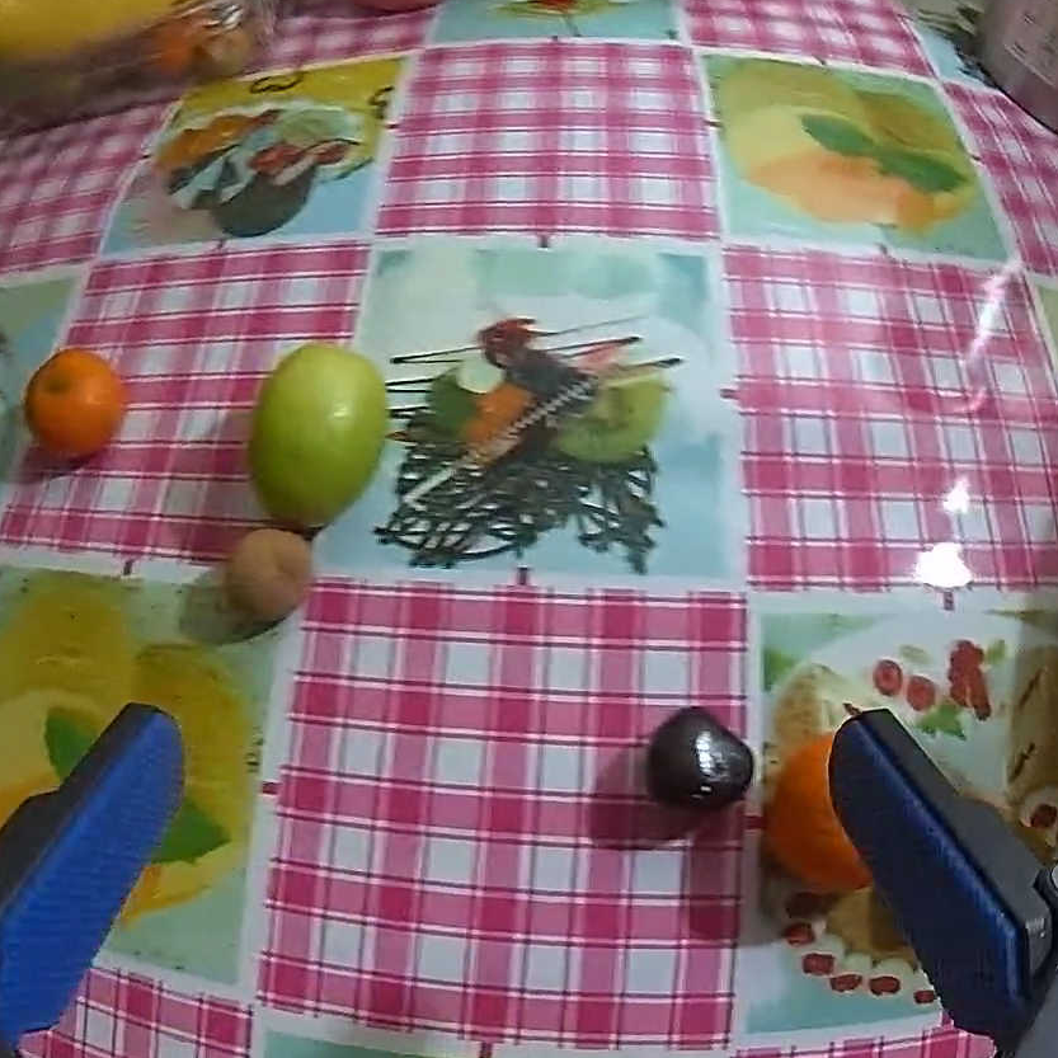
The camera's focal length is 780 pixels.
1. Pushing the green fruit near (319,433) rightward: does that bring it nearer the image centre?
Yes.
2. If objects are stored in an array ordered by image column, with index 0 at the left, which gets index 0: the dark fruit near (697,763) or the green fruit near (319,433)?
The green fruit.
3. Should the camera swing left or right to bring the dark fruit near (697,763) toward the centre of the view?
Right.
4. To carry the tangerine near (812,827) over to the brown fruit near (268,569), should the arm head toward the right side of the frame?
No.
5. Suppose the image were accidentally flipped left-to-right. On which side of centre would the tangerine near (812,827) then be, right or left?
Left.
